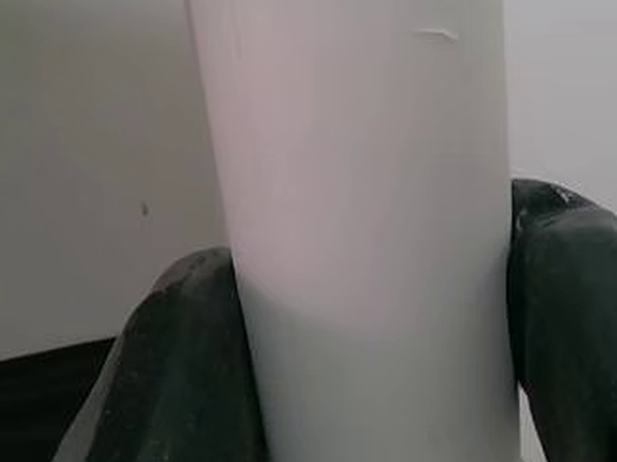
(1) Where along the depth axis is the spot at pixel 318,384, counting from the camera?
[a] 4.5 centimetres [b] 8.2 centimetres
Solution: b
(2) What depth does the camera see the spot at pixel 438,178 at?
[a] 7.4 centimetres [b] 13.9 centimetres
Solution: a
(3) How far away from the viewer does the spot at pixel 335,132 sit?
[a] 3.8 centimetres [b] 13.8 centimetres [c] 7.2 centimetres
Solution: c
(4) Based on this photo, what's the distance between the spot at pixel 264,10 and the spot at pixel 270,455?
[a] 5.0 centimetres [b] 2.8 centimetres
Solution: a
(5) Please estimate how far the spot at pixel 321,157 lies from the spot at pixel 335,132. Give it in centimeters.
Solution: 0.3 centimetres.
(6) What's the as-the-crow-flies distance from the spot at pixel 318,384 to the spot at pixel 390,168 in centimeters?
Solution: 2.4 centimetres.
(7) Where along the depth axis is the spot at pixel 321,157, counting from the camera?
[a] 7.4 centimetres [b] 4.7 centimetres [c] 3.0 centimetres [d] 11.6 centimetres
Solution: a
